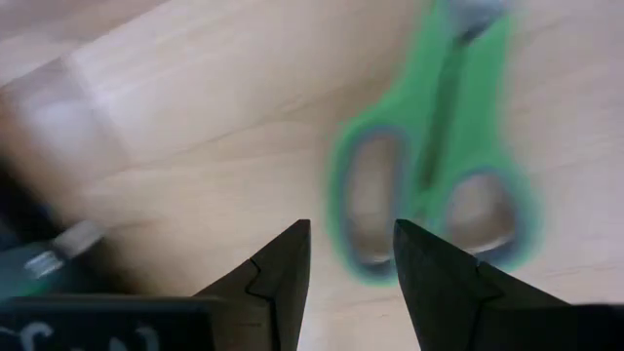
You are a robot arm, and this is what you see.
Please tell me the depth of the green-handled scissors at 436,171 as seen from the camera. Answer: 0.113 m
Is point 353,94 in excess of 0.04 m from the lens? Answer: yes
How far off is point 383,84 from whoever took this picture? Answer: 0.102 m
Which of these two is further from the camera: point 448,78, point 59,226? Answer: point 59,226
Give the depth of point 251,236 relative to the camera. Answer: 0.135 m
